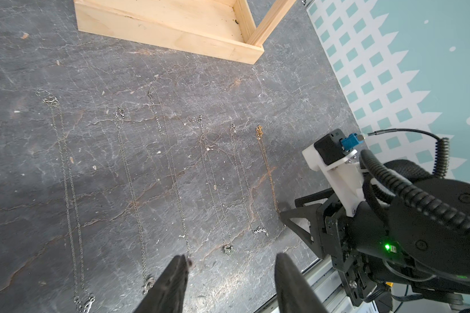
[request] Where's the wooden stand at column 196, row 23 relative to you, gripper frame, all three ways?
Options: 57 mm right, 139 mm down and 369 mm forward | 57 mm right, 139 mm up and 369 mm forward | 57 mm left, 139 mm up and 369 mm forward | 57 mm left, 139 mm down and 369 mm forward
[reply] 57 mm left, 139 mm up and 369 mm forward
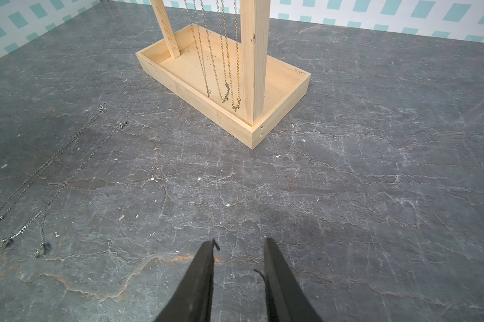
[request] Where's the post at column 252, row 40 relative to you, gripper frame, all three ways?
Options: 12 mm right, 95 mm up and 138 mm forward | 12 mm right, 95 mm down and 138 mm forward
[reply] 12 mm right, 95 mm up and 138 mm forward
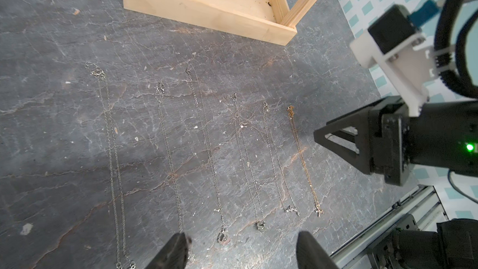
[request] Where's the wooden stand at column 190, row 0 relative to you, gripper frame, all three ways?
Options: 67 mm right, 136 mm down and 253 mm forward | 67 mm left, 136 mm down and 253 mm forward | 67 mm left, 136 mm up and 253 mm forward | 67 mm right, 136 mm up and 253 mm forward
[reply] 67 mm left, 136 mm up and 253 mm forward
